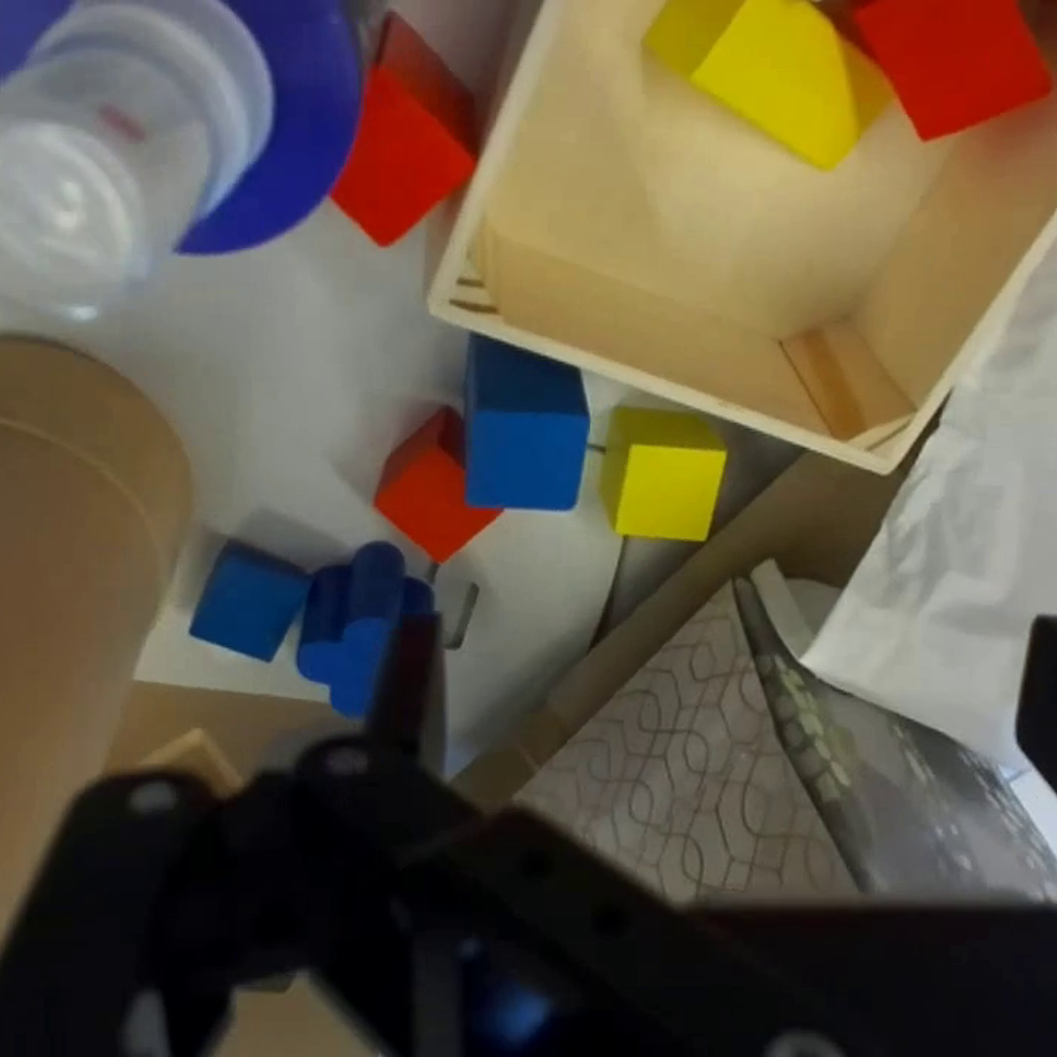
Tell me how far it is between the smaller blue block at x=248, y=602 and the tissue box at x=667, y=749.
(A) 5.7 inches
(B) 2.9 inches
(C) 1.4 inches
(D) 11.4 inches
(A) 5.7 inches
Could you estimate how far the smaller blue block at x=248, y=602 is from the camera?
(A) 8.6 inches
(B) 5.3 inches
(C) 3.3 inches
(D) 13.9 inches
(D) 13.9 inches
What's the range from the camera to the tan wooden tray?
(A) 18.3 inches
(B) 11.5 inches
(B) 11.5 inches
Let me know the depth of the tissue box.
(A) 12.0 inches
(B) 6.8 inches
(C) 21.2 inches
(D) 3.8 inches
(A) 12.0 inches
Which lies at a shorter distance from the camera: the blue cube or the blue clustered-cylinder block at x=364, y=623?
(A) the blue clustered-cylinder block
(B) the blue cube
(B) the blue cube
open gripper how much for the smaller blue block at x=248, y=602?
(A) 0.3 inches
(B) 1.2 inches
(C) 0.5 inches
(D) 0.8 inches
(B) 1.2 inches
